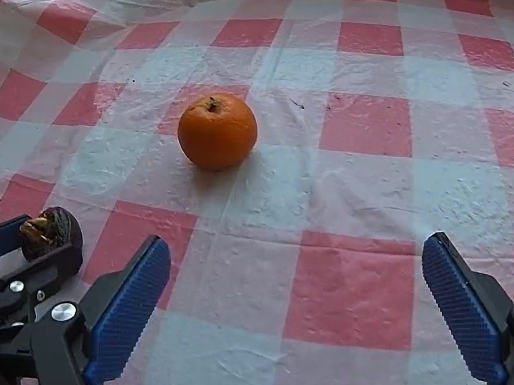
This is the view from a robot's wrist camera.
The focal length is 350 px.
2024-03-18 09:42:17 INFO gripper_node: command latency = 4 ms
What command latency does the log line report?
4 ms
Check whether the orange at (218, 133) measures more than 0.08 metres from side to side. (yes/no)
No.
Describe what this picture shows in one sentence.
An orange rests on a red and white checkered tablecloth, with a dark rounded object at the left edge and the blue-padded fingers of a gripper reaching in from both sides.
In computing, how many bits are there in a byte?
Eight bits
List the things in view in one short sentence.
There is an orange, a dark rounded object with a brownish stem end, a checkered tablecloth and parts of a gripper.
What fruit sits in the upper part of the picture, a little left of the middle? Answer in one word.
Orange
